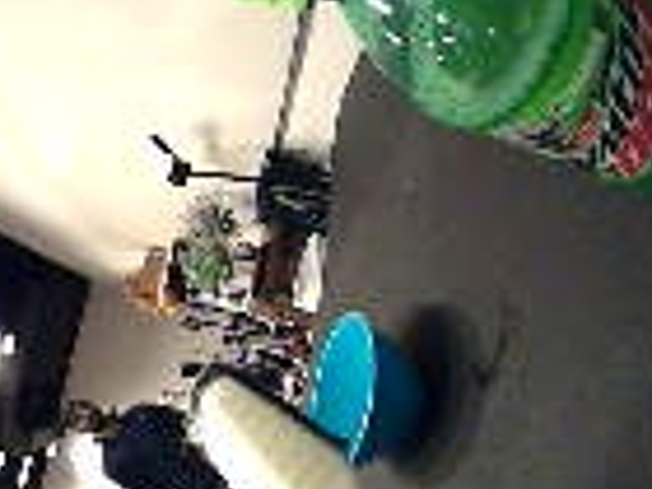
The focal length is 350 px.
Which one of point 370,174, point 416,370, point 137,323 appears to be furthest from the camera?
point 137,323

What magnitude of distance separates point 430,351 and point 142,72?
99.0cm

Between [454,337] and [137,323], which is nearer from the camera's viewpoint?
[454,337]

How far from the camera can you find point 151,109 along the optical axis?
3.432 ft

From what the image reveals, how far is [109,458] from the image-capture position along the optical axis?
1.47 metres

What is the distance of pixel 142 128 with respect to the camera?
114.5 centimetres

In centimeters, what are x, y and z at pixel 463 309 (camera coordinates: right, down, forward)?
(12.9, 5.8, 34.4)

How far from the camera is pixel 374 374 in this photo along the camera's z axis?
1.014 ft

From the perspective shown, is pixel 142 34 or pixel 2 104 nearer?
pixel 142 34

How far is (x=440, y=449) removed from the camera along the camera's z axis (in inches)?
12.18

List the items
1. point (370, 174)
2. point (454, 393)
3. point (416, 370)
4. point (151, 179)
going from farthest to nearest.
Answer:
point (151, 179) → point (370, 174) → point (416, 370) → point (454, 393)

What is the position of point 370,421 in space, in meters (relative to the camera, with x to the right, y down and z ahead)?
(0.045, 0.144, 0.296)

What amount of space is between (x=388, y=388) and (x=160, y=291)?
8.049ft

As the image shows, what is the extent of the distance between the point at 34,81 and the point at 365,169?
1065mm

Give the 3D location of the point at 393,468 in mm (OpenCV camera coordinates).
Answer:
(90, 232, 367)

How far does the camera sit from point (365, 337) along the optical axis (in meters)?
0.43

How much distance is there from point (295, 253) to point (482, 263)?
4.625 feet

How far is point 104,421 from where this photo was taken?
152.8 cm

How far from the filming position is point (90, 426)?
142.0 cm

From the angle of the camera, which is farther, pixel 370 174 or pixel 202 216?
pixel 202 216

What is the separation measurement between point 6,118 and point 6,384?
4857mm

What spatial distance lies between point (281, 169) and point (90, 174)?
1.03 metres

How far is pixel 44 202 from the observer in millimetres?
1974
